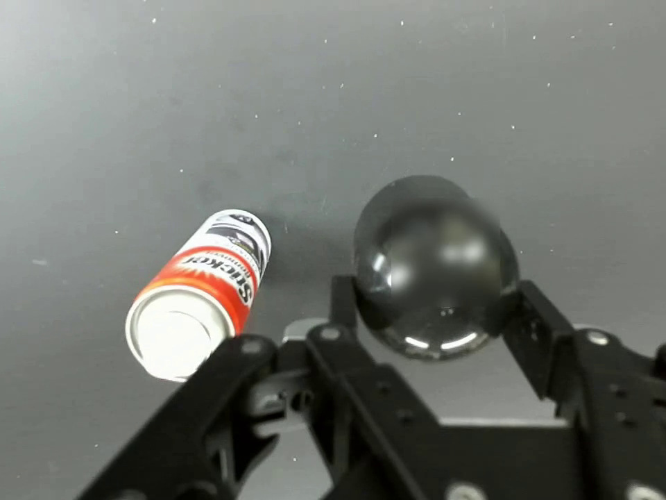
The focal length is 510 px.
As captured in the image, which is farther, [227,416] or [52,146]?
[52,146]

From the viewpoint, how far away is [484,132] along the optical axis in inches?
13.85

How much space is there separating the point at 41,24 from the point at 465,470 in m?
0.371

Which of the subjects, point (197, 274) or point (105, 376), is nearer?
point (197, 274)

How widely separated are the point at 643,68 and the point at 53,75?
391 millimetres

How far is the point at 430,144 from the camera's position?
0.354 metres

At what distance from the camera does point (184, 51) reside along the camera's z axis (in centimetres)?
33.4

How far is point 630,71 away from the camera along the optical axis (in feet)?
1.112

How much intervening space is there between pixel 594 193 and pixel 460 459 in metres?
0.344

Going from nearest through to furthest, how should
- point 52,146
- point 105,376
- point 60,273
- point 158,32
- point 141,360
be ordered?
point 141,360, point 158,32, point 52,146, point 60,273, point 105,376

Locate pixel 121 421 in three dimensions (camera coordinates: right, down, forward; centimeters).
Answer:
(-17.8, 14.4, 43.0)

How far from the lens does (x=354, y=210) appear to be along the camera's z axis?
37.0cm

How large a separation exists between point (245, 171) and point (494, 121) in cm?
17.7

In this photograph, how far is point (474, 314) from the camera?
153 millimetres

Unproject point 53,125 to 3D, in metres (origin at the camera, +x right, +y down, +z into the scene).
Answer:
(-0.190, -0.085, 0.349)

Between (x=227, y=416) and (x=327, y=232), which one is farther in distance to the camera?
(x=327, y=232)

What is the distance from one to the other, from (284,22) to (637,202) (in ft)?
0.919

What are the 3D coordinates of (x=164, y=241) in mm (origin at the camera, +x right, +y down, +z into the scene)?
(-124, -6, 377)

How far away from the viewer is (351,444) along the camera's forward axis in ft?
0.336

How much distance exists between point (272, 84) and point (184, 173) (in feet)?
0.288

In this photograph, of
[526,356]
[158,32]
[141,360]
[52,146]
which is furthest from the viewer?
[52,146]

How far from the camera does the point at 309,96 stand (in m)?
0.343

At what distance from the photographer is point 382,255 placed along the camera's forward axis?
0.158m
